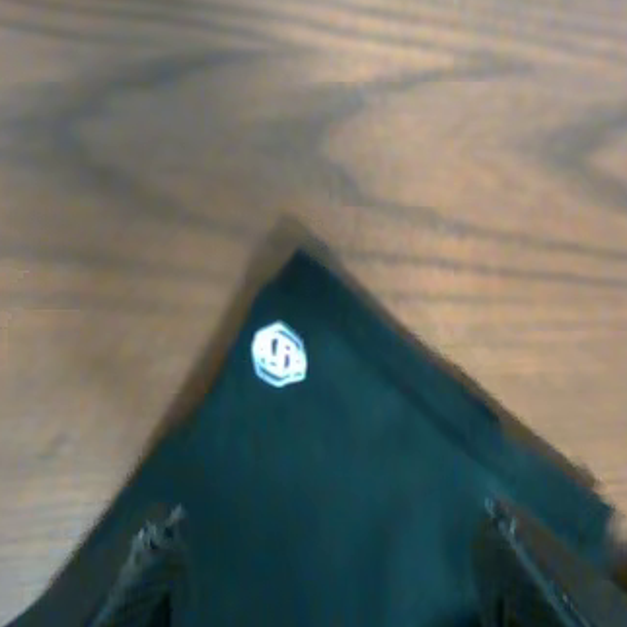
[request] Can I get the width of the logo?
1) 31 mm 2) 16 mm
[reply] 2
